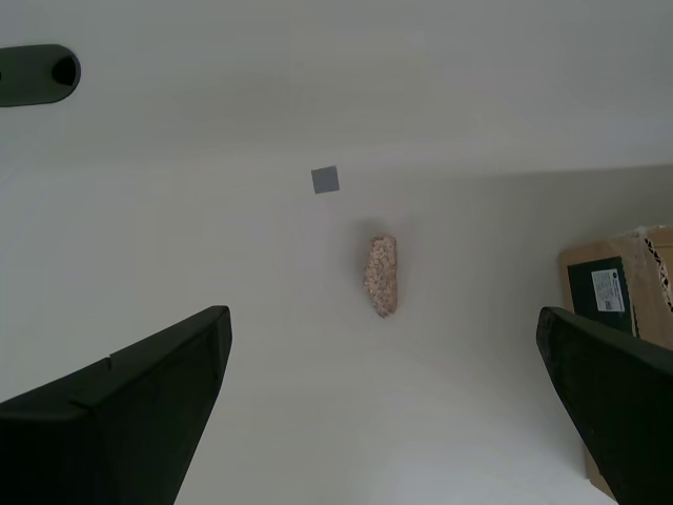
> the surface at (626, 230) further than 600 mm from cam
nope
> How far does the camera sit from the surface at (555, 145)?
~374 mm
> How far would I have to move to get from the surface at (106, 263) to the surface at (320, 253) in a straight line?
~193 mm
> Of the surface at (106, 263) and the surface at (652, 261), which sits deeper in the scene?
the surface at (106, 263)
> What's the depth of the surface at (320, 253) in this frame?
~370 mm
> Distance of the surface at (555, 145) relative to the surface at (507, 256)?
~112 mm
